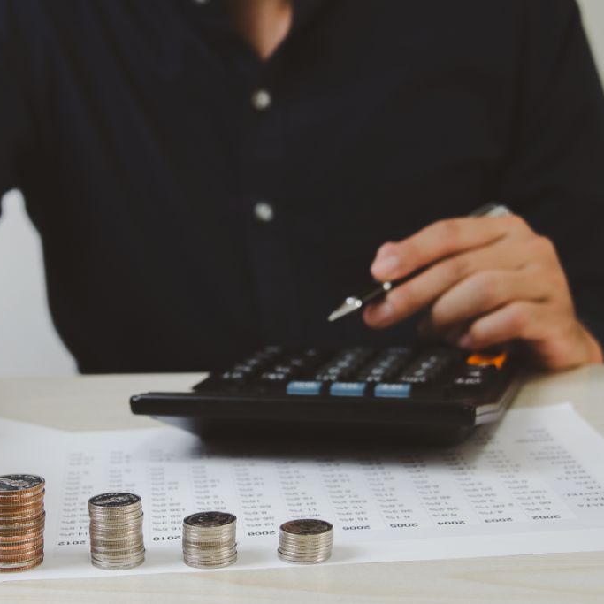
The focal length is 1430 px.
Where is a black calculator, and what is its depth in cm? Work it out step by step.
Pixel: (345, 393)
Opposite edges: (130, 405), (519, 386)
Size in the image = √((519 − 130)² + (405 − 386)²) = 389 px
Real size ≈ 17.2 cm
Distance = focal length × real size / size in the image = 1430 × 17.2 / 389 = 63.2 cm
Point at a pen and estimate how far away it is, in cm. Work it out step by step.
Pixel: (390, 286)
Opposite edges: (329, 319), (504, 205)
Size in the image = √((504 − 329)² + (319 − 205)²) = 209 px
Real size ≈ 10.9 cm
Distance = focal length × real size / size in the image = 1430 × 10.9 / 209 = 74.6 cm
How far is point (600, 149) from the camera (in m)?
0.983
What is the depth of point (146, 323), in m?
1.000
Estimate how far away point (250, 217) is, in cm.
95.8
